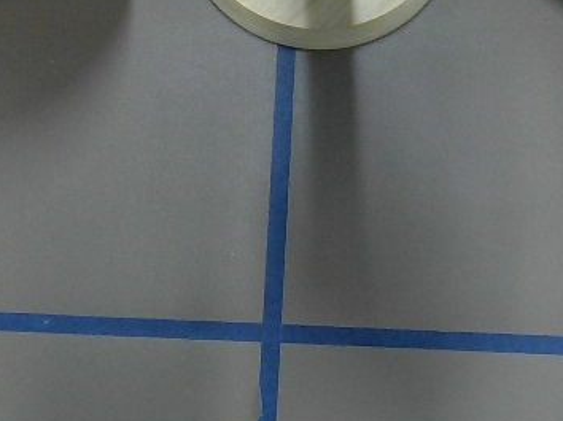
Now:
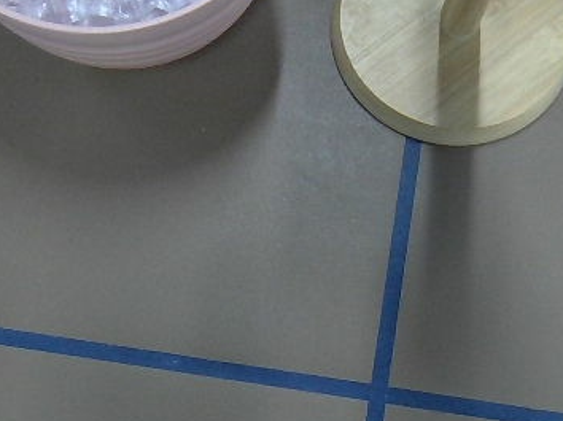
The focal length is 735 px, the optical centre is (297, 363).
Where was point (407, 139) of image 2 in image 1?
[279, 47]
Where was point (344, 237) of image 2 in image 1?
[218, 165]
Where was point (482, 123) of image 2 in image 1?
[359, 19]
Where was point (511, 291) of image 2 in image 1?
[407, 205]
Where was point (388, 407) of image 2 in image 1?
[284, 347]
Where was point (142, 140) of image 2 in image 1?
out of view
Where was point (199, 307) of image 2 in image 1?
[66, 259]
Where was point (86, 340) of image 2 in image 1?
out of view
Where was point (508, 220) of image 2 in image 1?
[398, 126]
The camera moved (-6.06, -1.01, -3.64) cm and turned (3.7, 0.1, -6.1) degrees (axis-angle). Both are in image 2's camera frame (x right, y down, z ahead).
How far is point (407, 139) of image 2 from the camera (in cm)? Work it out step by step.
Same point in image 1: (279, 47)
Lens distortion: small
With the camera's turn undone = (279, 47) rotated by (-3.7, -0.1, 6.1) degrees = (309, 102)
Parallax in x = 309 - 407 = -98 px
Pixels from centre = 309 - 297 = 12 px
Depth = (focal length · move right - pixels from centre · move ahead) / parallax = (735 · (-6.06) - 12 · (-3.64)) / (-98) = (-4454.1 - (-43.68)) / (-98) = -4410.42 / (-98) = 45.0 cm
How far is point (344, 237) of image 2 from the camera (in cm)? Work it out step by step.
Same point in image 1: (218, 165)
Lens distortion: small
With the camera's turn undone = (218, 165) rotated by (-3.7, -0.1, 6.1) degrees = (237, 208)
Parallax in x = 237 - 344 = -107 px
Pixels from centre = 237 - 297 = -60 px
Depth = (focal length · move right - pixels from centre · move ahead) / parallax = (735 · (-6.06) - (-60) · (-3.64)) / (-107) = (-4454.1 - 218.4) / (-107) = -4672.5 / (-107) = 43.7 cm
